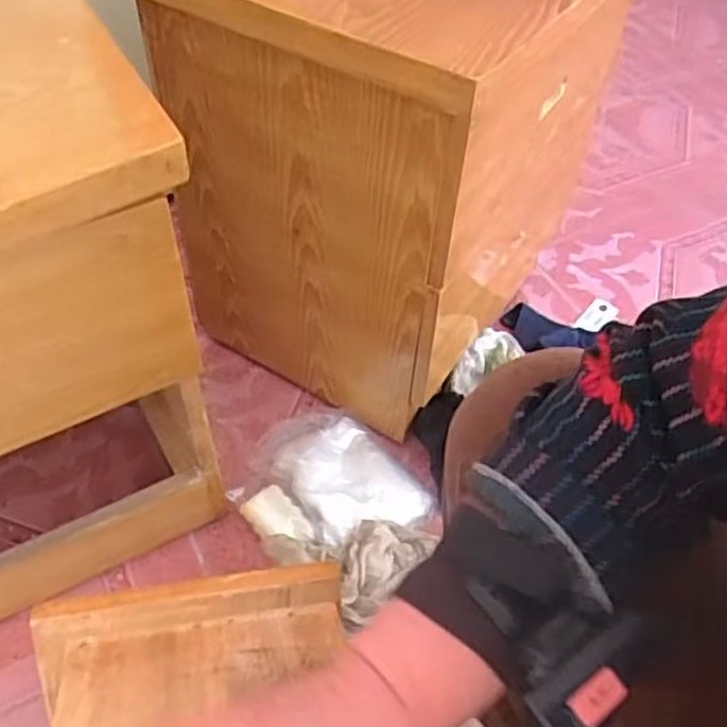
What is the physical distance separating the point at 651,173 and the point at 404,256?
0.76 meters

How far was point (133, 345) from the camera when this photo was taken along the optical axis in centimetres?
54.8

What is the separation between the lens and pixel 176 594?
1.441ft

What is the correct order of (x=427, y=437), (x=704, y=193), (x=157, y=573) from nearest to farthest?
(x=157, y=573), (x=427, y=437), (x=704, y=193)

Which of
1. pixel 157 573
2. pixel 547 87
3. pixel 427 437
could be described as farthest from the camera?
pixel 427 437

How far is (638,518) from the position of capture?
334 mm

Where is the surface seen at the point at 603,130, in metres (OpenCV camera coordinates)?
(0.418, -0.407, 1.304)

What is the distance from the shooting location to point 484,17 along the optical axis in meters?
0.54

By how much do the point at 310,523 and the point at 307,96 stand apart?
433 millimetres

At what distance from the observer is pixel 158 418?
0.79 meters

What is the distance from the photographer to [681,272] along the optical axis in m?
1.09

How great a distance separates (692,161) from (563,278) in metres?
0.41

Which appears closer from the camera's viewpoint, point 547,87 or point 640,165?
point 547,87

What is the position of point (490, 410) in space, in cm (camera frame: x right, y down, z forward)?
(7.7, 2.8, 45.7)

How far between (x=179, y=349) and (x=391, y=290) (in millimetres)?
227

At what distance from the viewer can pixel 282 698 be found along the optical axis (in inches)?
11.76

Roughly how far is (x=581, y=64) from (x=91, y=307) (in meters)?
0.48

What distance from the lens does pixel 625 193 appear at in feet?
3.95

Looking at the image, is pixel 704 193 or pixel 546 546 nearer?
pixel 546 546

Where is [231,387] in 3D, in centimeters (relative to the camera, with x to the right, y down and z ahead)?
(-16.7, 3.1, 94.2)

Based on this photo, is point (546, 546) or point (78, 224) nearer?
point (546, 546)

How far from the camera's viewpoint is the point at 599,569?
1.079ft

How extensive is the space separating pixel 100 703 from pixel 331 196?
0.45m
